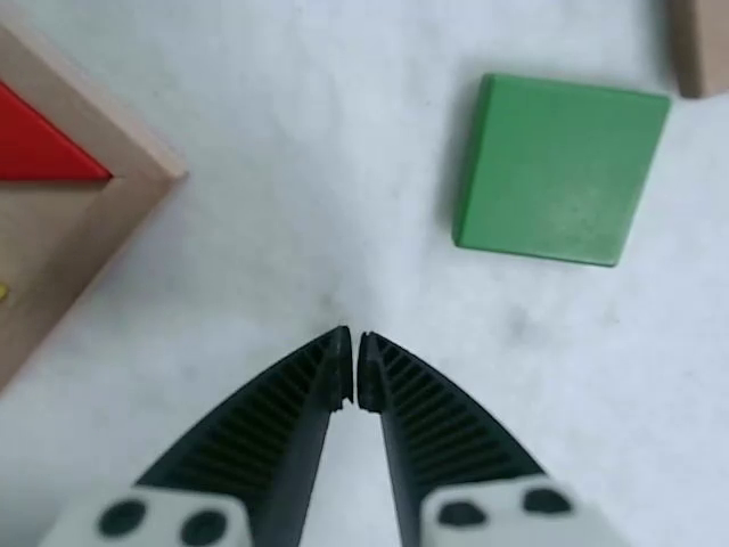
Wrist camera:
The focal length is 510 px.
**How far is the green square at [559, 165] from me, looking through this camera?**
Approximately 10.1 cm.

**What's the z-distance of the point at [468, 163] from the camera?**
Approximately 10.4 cm.

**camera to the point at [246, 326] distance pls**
Approximately 12.6 cm.

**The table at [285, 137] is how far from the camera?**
Approximately 10.9 cm.

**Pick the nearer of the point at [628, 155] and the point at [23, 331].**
The point at [628, 155].

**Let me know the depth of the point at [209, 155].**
Approximately 11.1 cm.

